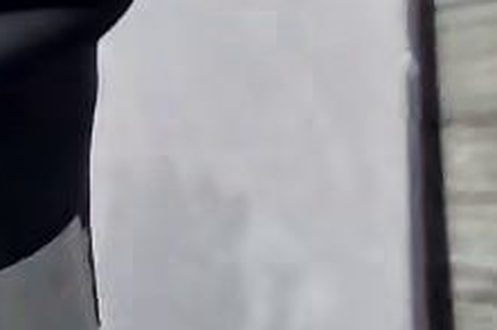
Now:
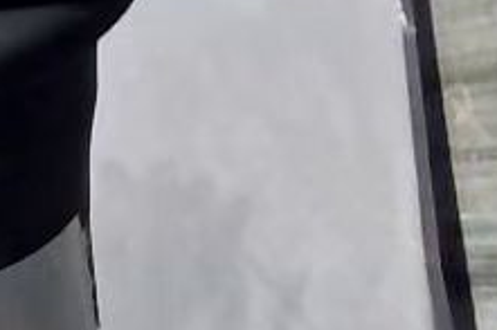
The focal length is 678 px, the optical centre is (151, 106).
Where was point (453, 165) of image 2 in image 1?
[446, 206]
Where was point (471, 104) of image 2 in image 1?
[468, 147]
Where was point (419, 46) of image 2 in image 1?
[422, 84]
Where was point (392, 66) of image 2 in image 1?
[393, 105]
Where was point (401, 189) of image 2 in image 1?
[392, 229]
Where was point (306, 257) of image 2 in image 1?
[287, 295]
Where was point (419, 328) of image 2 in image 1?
out of view
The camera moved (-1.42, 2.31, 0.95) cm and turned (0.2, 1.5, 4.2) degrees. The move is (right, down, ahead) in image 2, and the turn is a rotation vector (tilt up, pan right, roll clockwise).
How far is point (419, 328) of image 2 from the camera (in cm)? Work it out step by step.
Same point in image 1: out of view, so can't triangulate
Depth ≈ 56.9 cm
